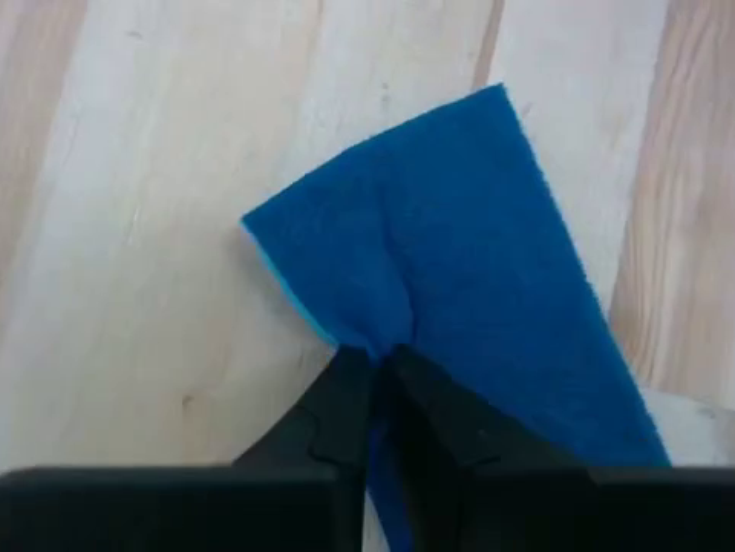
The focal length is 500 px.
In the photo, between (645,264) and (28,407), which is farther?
(645,264)

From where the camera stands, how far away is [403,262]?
98 millimetres

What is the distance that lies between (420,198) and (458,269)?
1.6 centimetres

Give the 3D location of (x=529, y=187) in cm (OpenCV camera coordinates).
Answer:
(3.1, -1.7, 9.9)

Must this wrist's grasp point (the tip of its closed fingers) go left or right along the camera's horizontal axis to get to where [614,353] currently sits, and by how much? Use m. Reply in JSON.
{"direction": "right", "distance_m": 0.046}

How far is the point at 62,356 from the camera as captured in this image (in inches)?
3.19

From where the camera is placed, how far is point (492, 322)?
0.326 feet

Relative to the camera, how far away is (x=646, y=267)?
10.1 centimetres

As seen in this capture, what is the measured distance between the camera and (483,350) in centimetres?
9.9

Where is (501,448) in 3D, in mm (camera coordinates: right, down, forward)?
(17, 22, 64)

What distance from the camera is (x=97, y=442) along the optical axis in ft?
0.270

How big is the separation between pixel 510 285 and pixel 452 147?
29mm

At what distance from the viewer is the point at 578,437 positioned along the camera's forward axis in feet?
0.327

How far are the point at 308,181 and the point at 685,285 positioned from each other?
0.077m

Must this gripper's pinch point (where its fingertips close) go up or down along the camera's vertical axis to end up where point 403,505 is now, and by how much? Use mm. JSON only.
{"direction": "down", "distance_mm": 24}

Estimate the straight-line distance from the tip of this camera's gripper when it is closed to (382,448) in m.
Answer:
0.021

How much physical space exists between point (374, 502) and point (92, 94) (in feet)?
0.297

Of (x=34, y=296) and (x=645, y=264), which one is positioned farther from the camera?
(x=645, y=264)

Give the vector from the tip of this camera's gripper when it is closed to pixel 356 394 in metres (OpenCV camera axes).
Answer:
(-0.004, 0.000, -0.031)

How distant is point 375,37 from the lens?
0.094 meters

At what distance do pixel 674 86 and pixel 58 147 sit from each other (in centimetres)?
11.6

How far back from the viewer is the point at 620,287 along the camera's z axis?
0.100 metres

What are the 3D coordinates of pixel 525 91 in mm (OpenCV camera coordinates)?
(31, -36, 99)

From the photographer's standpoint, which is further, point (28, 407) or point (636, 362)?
point (636, 362)
